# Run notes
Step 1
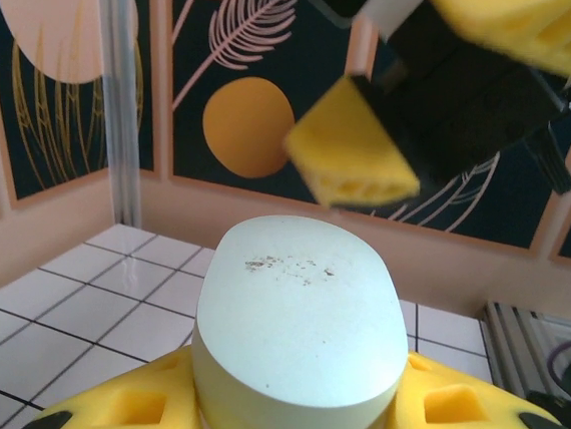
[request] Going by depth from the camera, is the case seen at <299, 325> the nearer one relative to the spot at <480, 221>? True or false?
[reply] true
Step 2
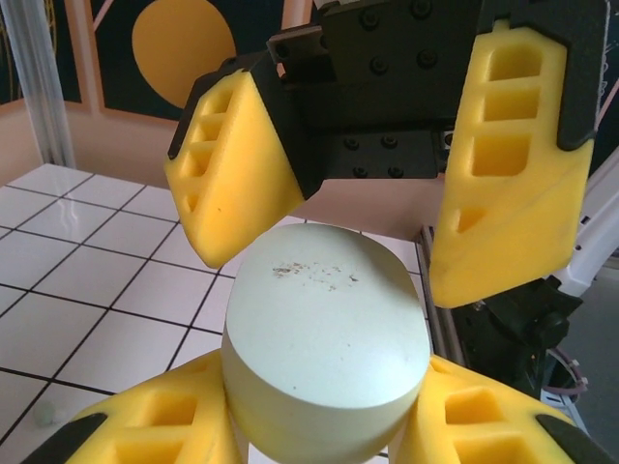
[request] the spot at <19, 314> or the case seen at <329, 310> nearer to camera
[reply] case seen at <329, 310>
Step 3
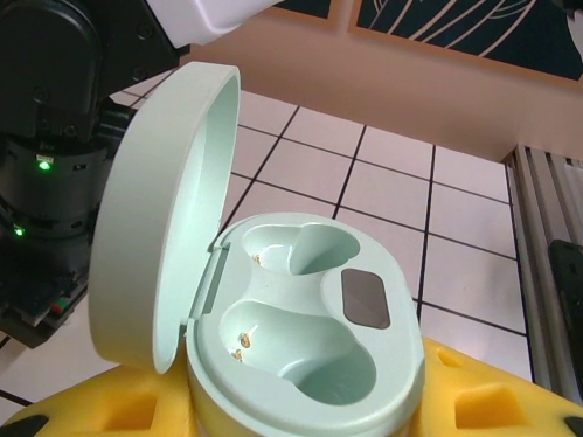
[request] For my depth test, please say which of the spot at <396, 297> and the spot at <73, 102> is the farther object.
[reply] spot at <73, 102>
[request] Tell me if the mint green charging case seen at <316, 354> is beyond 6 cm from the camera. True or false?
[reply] true
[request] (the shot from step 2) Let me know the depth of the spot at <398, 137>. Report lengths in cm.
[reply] 14.6
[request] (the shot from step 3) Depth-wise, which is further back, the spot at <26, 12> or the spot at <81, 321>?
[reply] spot at <81, 321>
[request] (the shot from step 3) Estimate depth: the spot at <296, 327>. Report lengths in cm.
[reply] 8.1
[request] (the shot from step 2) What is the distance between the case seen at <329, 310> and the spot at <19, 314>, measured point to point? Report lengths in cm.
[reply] 48.9
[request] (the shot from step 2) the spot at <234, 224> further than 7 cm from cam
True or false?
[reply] true
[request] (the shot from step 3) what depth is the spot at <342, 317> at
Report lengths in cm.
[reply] 8.0
